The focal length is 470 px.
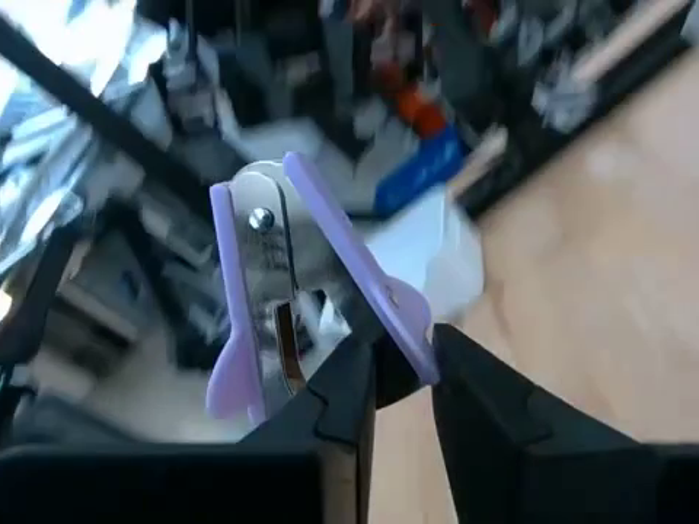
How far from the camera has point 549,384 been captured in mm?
365

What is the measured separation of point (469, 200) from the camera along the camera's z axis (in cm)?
62.3

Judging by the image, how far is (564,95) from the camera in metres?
0.595

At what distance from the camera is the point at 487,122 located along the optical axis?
0.582 metres

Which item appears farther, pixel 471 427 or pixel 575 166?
pixel 575 166

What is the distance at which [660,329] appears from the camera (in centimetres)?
32.3

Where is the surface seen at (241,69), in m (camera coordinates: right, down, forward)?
(-0.066, -0.118, 0.289)

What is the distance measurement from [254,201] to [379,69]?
0.867ft

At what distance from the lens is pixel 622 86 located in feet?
1.752

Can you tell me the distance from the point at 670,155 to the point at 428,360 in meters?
0.452

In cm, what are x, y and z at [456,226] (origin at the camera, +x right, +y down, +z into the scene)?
(11.8, -3.9, 51.8)

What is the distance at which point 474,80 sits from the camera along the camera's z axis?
53.5 cm

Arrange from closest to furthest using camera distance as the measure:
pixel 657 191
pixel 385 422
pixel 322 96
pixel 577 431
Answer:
pixel 577 431
pixel 322 96
pixel 657 191
pixel 385 422

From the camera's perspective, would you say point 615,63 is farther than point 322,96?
Yes

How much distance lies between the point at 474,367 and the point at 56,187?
4.586 m

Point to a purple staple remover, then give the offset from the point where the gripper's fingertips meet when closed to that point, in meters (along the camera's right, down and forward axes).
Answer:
(302, 277), offset (-0.022, -0.016, -0.008)

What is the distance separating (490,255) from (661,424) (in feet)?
0.942

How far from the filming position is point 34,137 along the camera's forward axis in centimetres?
374.9
